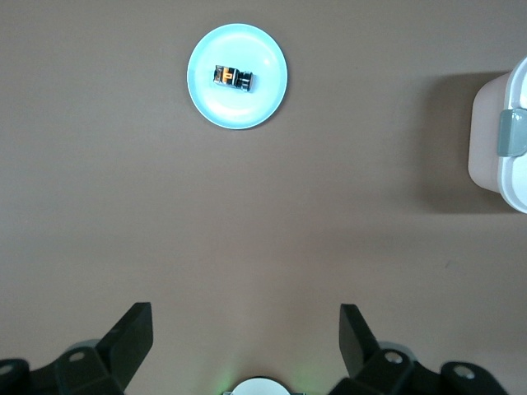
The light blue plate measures eighteen centimetres across.
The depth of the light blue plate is fifty-eight centimetres.
